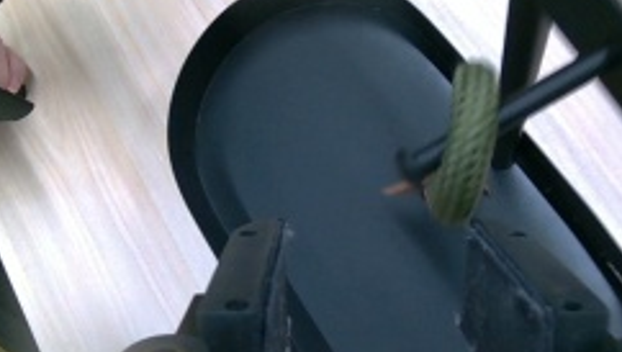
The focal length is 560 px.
**how far away is the spot at (x=345, y=16) from the camera in this shot
In inches, please. Tell me briefly.**
Depth: 12.5 inches.

**Measure the spot at (x=42, y=75) to the spot at (x=8, y=299), straight line. In inches, please. Tell me briefly.**
Around 7.3 inches, point to point.

**whether the spot at (x=8, y=299) is farther from the viewer than the spot at (x=325, y=206)
Answer yes or no.**
Yes

**Can you measure the spot at (x=505, y=314) to the spot at (x=399, y=119)? In inches, please. Tell me briefly.**
~8.7 inches

**Looking at this photo, is the spot at (x=42, y=75) or the spot at (x=361, y=199) farther from where the picture was taken? Tell me briefly.**
the spot at (x=42, y=75)

